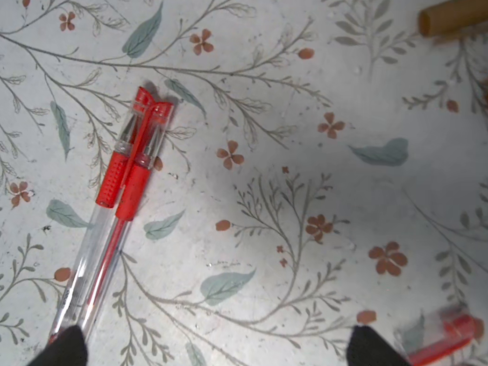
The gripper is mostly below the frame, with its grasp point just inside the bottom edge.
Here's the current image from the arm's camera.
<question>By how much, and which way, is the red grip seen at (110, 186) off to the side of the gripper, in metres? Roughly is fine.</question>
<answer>Around 0.06 m to the left.</answer>
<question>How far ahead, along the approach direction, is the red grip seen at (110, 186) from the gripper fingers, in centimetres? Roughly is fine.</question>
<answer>The red grip seen at (110, 186) is 9 cm ahead.</answer>
